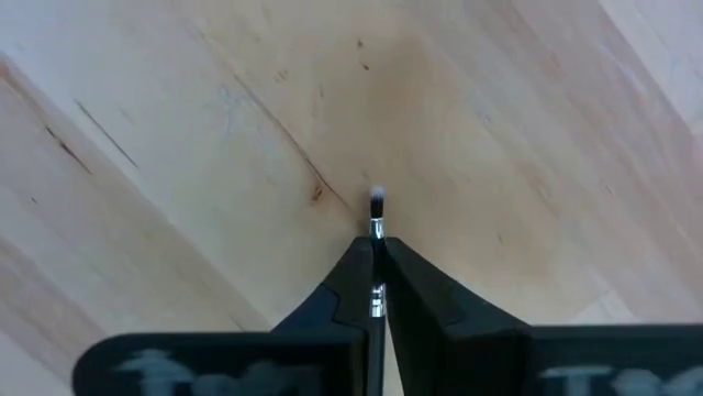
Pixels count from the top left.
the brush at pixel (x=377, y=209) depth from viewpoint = 11.4 centimeters
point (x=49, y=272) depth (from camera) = 12.1 centimeters
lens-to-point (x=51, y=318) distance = 12.5 centimeters
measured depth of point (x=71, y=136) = 11.0 centimeters
